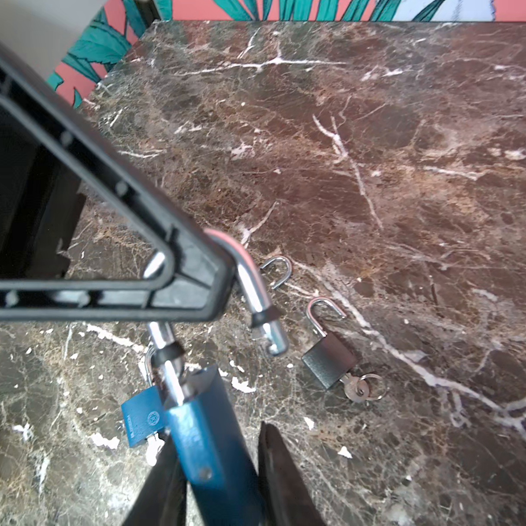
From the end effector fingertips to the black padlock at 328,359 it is 6.1 inches.
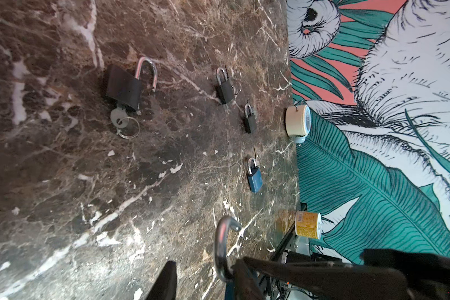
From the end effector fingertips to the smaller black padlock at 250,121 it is 12.2 inches.
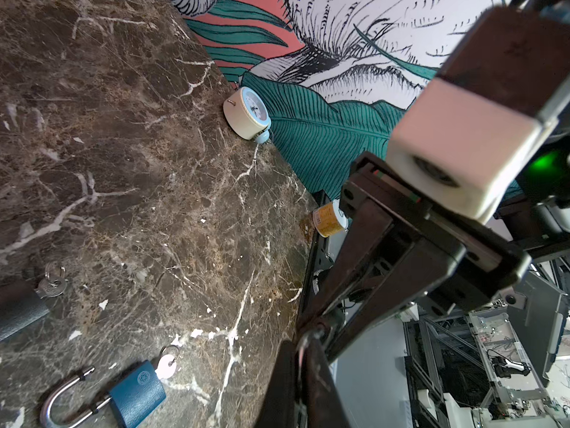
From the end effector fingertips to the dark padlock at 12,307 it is 8.7 inches.
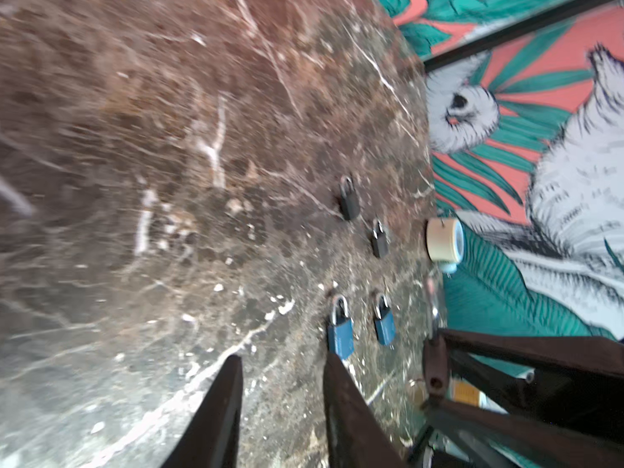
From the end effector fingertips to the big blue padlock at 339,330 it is 8.9 inches.
